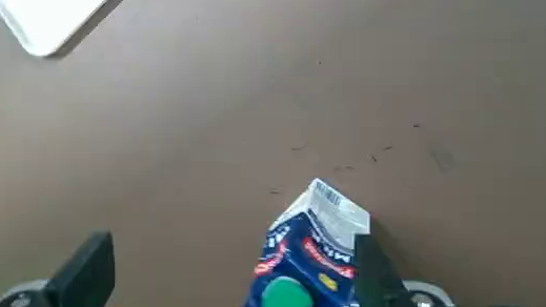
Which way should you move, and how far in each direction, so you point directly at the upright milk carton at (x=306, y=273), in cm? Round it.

right by 4cm, down by 8cm

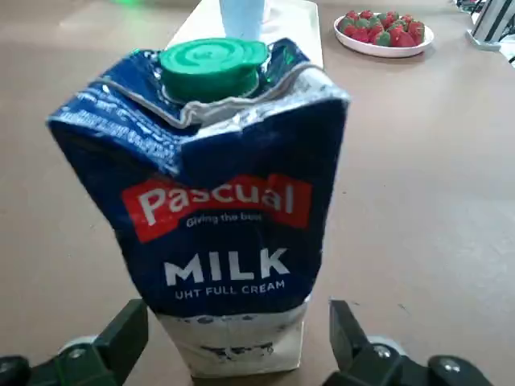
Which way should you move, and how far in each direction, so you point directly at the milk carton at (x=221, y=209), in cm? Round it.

left by 0cm, up by 6cm

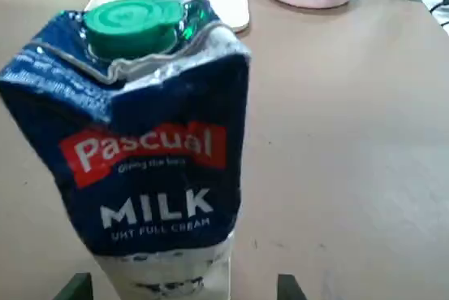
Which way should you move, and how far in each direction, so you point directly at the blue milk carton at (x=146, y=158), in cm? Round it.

left by 1cm, up by 6cm

